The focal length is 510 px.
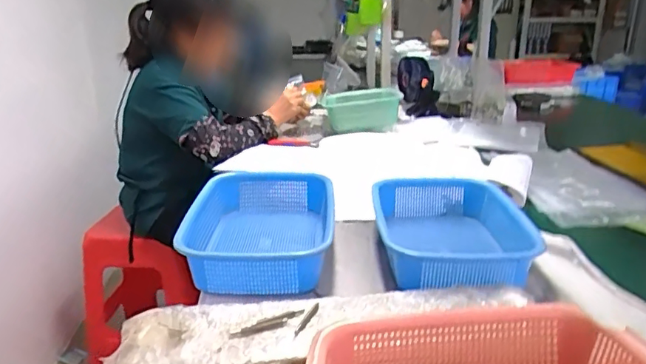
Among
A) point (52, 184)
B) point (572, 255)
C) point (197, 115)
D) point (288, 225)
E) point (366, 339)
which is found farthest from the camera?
point (52, 184)

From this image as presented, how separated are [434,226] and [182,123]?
0.66 meters

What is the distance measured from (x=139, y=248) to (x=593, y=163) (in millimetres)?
1151

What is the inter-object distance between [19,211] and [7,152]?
0.19 metres

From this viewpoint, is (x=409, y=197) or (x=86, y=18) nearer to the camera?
(x=409, y=197)

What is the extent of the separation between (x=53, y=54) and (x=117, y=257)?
59.9 centimetres

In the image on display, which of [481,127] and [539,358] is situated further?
[481,127]

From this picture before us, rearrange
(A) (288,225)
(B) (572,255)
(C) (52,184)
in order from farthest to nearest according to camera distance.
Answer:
(C) (52,184) > (A) (288,225) > (B) (572,255)

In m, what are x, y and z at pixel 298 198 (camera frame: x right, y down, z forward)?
(-0.042, 0.028, 0.861)

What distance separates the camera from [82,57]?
4.656 ft

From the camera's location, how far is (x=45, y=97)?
149.8 cm

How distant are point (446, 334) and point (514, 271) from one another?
184 millimetres

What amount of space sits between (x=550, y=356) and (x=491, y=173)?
61.9 centimetres

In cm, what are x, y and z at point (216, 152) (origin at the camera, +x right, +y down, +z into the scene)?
(-25.2, -7.1, 121.2)

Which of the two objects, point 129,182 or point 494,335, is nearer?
point 494,335

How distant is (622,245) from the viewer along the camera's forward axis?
84.3 centimetres

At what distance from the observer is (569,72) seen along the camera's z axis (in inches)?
75.70

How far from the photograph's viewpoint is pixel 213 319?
55.0 centimetres

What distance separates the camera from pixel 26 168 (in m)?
1.57

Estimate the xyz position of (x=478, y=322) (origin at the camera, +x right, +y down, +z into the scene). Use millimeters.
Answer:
(152, 138, 502)

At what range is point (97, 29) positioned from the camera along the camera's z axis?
1.33m

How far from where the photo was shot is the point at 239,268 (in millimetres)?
637

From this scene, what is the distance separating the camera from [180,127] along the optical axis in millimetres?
1224
